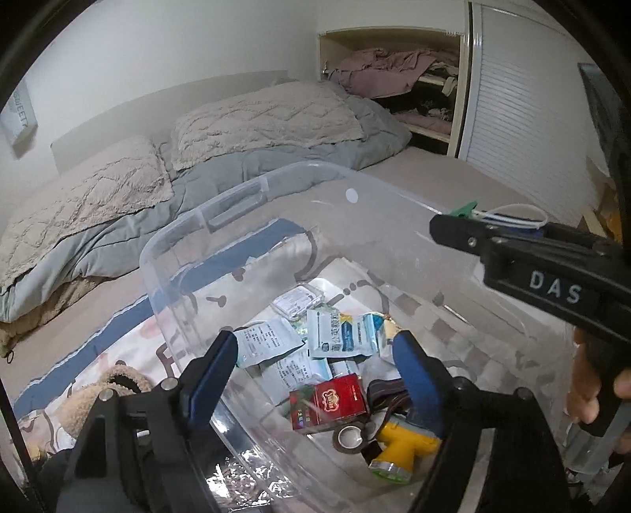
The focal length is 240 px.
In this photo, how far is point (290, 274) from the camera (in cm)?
43.8

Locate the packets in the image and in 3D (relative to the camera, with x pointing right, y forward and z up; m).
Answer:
[339,334], at (0.035, 0.312, -0.084)

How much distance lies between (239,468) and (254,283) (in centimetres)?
30.1

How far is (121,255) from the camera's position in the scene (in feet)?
1.502

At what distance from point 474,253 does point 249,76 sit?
121.2cm

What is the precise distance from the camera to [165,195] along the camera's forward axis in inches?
20.18

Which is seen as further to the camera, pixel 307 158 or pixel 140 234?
pixel 307 158

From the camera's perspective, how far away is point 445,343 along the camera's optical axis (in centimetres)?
31.3

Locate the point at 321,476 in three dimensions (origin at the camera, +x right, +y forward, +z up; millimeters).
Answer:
(10, 210, -242)

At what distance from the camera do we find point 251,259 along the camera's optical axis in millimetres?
453

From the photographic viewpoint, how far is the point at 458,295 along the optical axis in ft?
1.214

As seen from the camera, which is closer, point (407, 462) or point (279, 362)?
point (407, 462)

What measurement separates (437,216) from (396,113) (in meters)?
1.211

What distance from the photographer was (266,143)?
2.201ft

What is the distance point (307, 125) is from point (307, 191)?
21.27 inches

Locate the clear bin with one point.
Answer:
[252,197]

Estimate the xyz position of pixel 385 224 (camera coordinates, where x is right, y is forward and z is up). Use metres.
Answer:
(0.089, 0.287, 0.057)

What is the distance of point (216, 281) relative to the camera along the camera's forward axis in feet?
1.323

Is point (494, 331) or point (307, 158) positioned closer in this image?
point (494, 331)

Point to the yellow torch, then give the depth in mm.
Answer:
(402, 444), 199 mm

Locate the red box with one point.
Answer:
[329, 401]
